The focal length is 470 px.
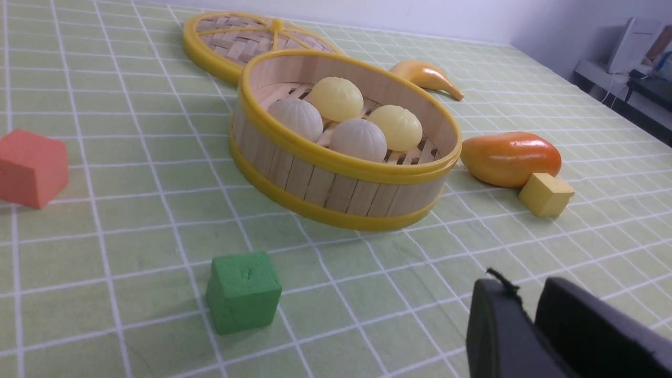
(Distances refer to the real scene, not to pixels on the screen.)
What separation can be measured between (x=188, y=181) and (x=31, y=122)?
0.446ft

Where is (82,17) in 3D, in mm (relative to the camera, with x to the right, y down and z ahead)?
(-302, -210, 561)

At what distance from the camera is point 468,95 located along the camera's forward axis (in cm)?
76.1

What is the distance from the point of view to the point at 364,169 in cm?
36.3

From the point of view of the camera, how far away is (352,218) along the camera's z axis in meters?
0.393

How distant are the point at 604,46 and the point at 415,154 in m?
1.158

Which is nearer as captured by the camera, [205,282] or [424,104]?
[205,282]

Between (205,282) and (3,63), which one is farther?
(3,63)

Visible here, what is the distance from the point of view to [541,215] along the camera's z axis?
505 mm

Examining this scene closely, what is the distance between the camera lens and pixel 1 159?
11.67 inches

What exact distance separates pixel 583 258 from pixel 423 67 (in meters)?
0.337

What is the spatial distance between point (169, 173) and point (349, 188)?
5.80 inches

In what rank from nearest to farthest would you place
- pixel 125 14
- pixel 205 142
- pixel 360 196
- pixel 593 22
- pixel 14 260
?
pixel 14 260 → pixel 360 196 → pixel 205 142 → pixel 125 14 → pixel 593 22

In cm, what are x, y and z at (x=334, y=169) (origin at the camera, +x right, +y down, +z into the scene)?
(-0.3, -2.0, 36.5)

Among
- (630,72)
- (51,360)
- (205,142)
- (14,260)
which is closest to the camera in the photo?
(51,360)

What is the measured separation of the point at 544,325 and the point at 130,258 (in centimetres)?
27.4

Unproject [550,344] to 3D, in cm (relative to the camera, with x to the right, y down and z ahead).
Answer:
(4.6, 3.3, 10.4)

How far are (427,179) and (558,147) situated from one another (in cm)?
39.9

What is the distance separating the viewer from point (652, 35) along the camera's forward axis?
136.5 cm

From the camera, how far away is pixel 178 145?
0.420 metres

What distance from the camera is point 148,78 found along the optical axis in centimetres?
49.5

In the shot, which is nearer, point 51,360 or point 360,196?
point 51,360

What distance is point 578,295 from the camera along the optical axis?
104 mm
